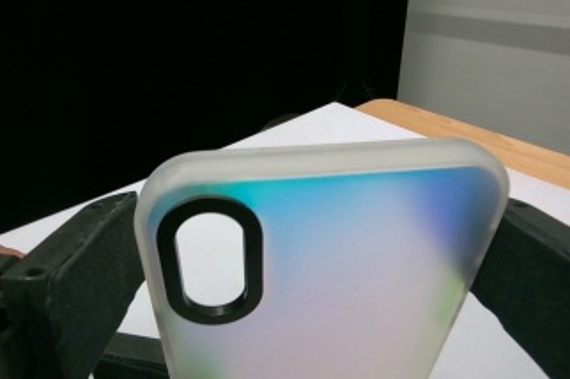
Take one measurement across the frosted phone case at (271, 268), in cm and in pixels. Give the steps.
True span ≈ 7.0 cm
Edge pixels: (144, 268), (477, 268)
Span in the image = 477 - 144 = 333 px
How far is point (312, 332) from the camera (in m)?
0.087
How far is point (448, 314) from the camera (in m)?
0.091
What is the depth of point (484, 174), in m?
0.072
